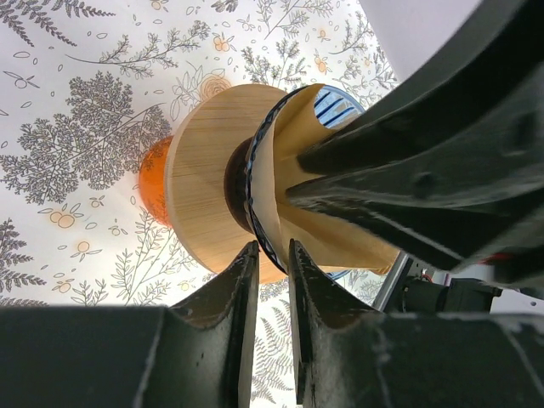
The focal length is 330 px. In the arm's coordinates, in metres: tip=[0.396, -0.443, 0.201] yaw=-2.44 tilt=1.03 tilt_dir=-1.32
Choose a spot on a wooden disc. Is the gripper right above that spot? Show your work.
Wooden disc: at (200, 170)
Where the gripper would land: (226, 241)
Offset right in the picture ~ -0.017 m
Offset up in the picture ~ 0.038 m
Picture right, in the arm's axes = (cos(yaw), sin(yaw)) = (cos(-2.44), sin(-2.44)) = (-0.764, -0.645)
Picture up, in the arm's axes = (-sin(yaw), cos(yaw)) = (0.645, -0.764)
Move = offset right * picture right + offset up * picture up = -0.017 * (-0.764, -0.645) + 0.038 * (0.645, -0.764) = (0.037, -0.018) m
Target = tip + move = (0.396, -0.443) + (0.037, -0.018) = (0.433, -0.461) m
Length of the move = sqrt(0.037**2 + (-0.018)**2) = 0.041 m
Lined up (within 0.02 m)? 0.041 >= 0.02, so no
